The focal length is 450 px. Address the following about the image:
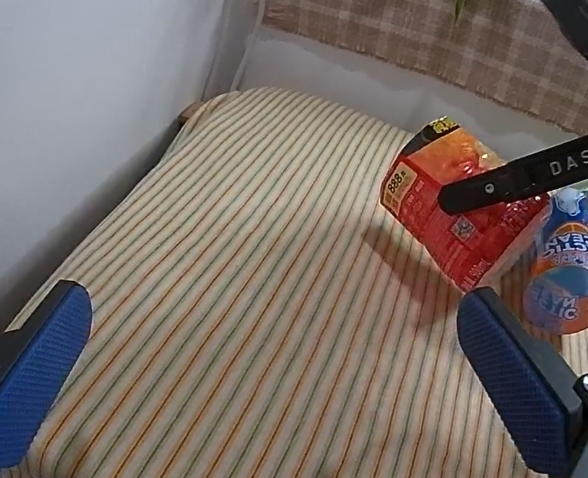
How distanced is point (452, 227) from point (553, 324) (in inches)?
4.74

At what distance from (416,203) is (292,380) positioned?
139 mm

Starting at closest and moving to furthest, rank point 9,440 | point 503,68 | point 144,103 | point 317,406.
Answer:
point 9,440 → point 317,406 → point 144,103 → point 503,68

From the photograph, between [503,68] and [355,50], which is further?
[355,50]

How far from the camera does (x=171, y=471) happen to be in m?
0.185

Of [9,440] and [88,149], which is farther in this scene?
[88,149]

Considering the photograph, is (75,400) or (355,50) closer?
(75,400)

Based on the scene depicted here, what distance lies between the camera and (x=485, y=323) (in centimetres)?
9.8

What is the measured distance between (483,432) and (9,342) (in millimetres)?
246

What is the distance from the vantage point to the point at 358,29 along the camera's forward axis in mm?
455

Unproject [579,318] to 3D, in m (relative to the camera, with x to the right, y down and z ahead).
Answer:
(0.209, 0.068, 0.276)

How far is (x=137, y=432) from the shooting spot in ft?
0.637

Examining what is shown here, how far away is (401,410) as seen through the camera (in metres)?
0.233

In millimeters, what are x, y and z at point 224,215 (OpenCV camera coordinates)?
(-51, -17, 324)

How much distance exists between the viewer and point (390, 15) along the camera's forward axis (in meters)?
0.434

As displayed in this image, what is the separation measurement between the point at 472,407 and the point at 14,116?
0.337 m

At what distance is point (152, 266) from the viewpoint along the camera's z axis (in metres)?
0.274

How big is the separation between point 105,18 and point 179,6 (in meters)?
0.107

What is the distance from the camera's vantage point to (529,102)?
443 millimetres

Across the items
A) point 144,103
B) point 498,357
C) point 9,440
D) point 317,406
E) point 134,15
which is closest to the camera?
point 9,440

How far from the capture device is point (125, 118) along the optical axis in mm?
365

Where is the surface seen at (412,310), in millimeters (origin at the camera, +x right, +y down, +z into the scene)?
(79, 50, 290)

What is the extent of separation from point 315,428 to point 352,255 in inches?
5.37
